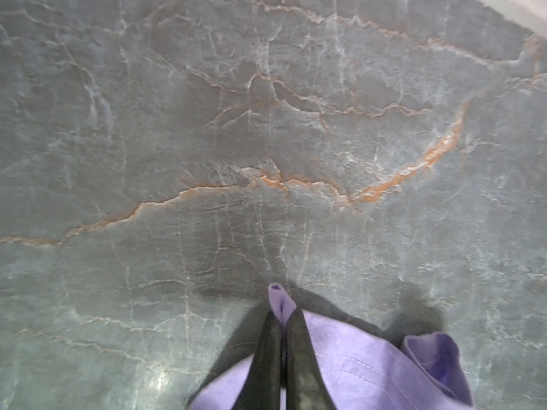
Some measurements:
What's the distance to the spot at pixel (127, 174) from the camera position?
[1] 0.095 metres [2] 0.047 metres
1

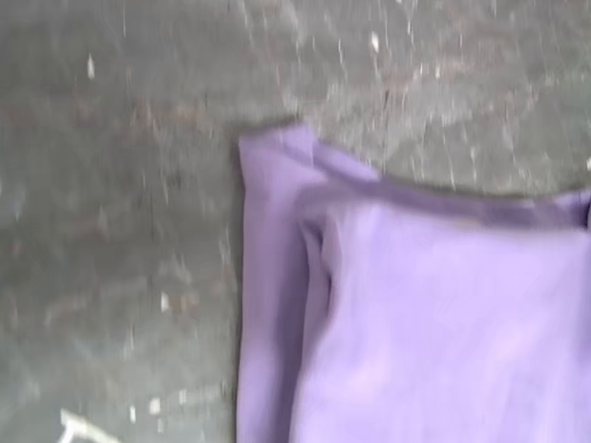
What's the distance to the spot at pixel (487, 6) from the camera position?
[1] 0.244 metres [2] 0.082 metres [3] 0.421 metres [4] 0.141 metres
1

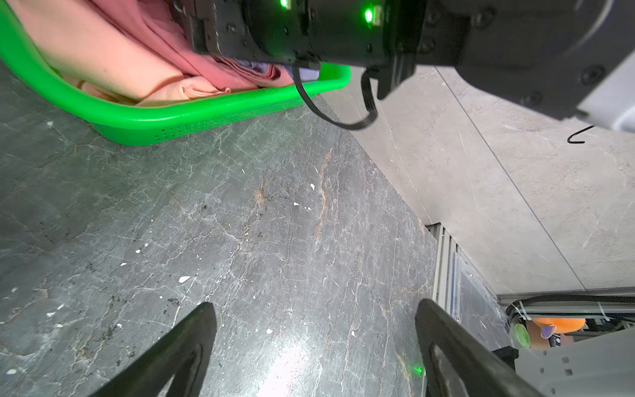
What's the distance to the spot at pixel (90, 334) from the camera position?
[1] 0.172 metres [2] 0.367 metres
1

